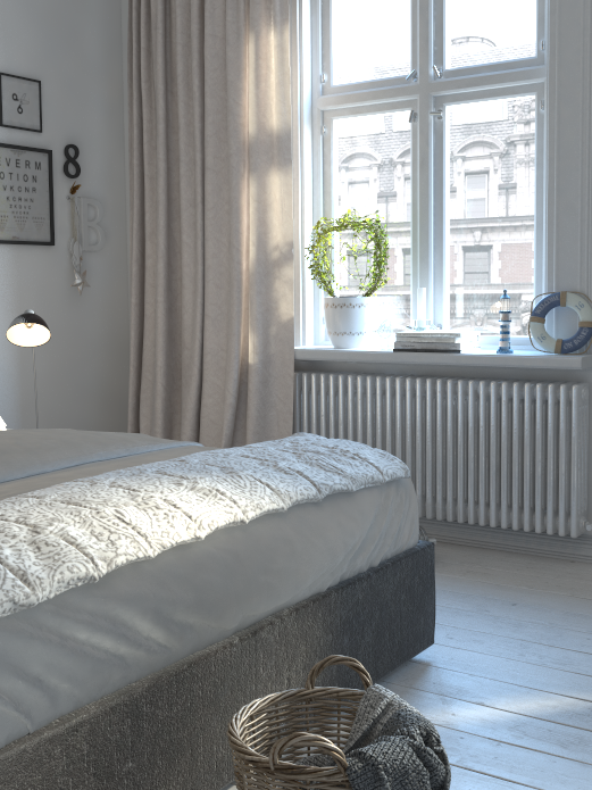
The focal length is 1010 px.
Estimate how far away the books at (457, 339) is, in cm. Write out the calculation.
Edges: (395, 339), (479, 339)
Real size ≈ 32.5 cm
Size in the image = 479 - 395 = 84 px
Depth = focal length · real size / size in the image = 1010 · 32.5 / 84 = 390.8 cm
